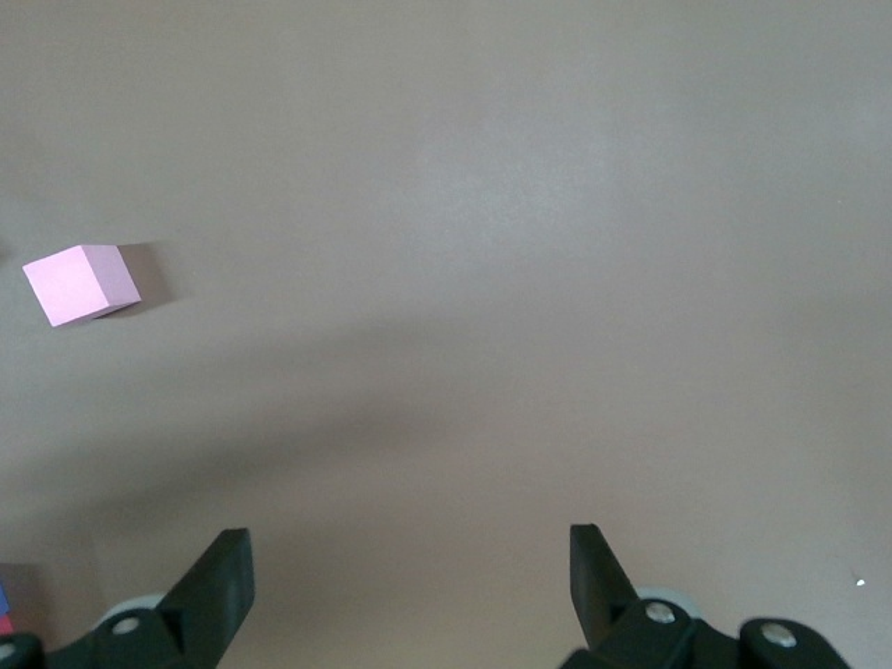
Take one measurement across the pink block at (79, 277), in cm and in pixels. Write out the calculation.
Physical size ≈ 6.8 cm
Edge pixels: (68, 248), (94, 317)
Size in the image = √((94 − 68)² + (317 − 248)²) = 74 px
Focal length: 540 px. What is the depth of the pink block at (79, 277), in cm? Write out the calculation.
Distance = focal length × physical size / size in the image = 540 × 6.8 / 74 = 49.6 cm
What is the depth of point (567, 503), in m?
0.618
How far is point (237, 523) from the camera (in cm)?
60.6
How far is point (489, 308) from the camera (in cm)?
58.4
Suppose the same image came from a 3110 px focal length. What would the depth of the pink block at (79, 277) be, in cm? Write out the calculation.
Distance = focal length × physical size / size in the image = 3110 × 6.8 / 74 = 285.8 cm
